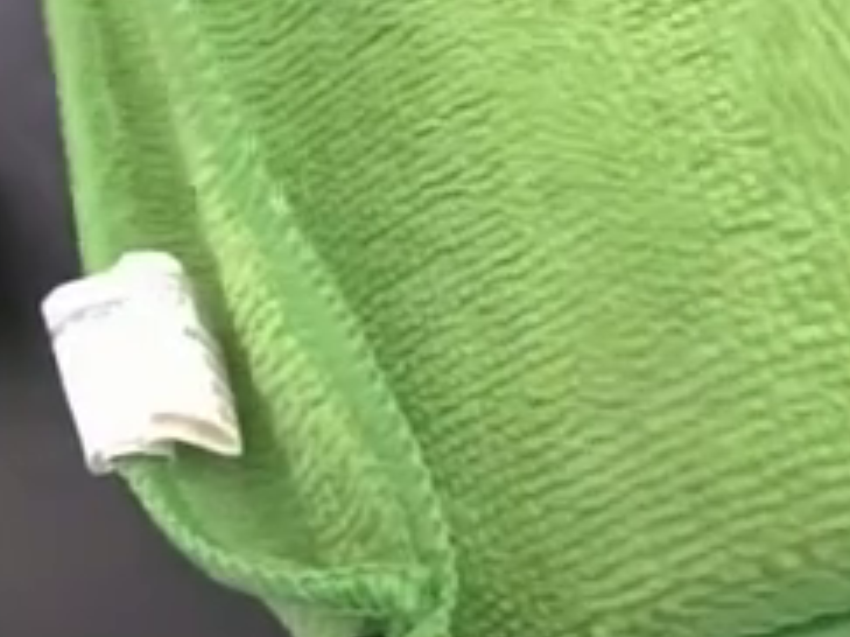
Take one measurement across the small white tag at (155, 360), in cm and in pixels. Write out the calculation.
True span: about 1.7 cm
Opposite edges: (65, 386), (217, 344)
Span in the image = sqrt((217 - 65)^2 + (386 - 344)^2) = 158 px
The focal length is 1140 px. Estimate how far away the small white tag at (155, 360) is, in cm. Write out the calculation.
Depth = focal length * true span / span in the image = 1140 * 1.7 / 158 = 12.3 cm
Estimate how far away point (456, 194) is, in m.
0.124
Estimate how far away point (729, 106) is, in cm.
11.1
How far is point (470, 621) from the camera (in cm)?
11.4
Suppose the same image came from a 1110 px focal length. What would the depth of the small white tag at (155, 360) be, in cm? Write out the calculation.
Depth = focal length * true span / span in the image = 1110 * 1.7 / 158 = 11.9 cm
